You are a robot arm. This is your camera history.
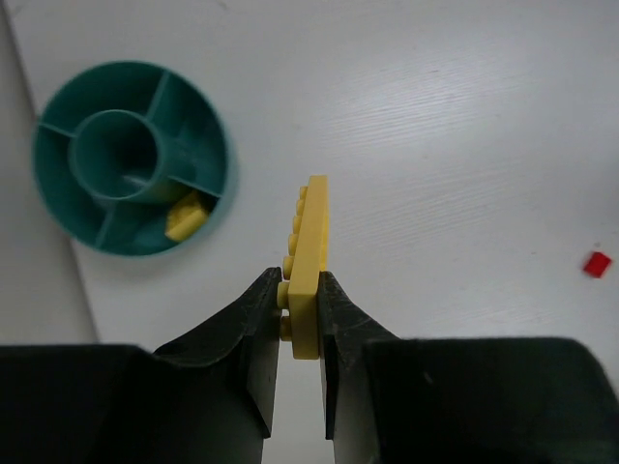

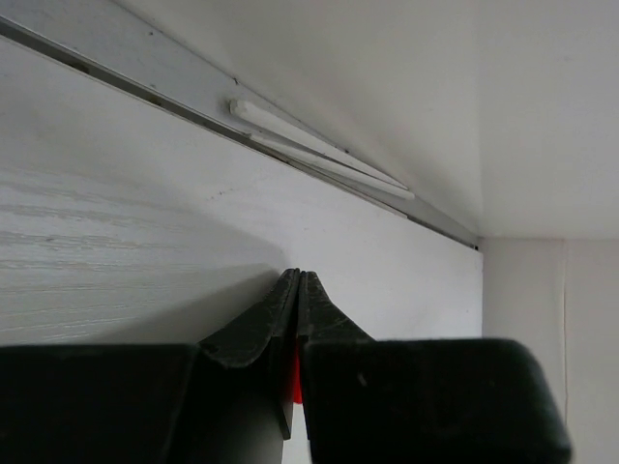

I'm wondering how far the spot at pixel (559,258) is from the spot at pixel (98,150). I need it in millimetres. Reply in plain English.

That's roughly 847mm.

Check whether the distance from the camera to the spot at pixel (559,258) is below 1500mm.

Yes.

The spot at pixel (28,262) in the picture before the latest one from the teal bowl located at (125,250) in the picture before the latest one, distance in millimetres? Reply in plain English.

About 144mm, straight-line.

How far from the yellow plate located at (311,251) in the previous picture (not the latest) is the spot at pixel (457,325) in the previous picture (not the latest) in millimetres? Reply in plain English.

Roughly 311mm in a straight line.

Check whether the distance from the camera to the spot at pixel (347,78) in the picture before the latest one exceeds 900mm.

No.

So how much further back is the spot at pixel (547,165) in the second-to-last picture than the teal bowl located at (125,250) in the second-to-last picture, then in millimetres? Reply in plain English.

I'd say 82mm.

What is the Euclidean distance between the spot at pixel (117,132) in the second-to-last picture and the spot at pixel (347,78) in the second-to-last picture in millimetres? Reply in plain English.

About 223mm apart.

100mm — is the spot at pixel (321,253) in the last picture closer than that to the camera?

No.

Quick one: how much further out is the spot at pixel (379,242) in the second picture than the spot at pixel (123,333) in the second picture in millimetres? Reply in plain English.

Roughly 151mm farther from the camera.

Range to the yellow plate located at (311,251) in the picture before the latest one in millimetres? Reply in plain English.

The yellow plate located at (311,251) in the picture before the latest one sits about 145mm away.

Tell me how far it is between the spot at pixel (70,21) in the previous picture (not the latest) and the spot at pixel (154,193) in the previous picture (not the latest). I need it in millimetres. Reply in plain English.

roughly 228mm

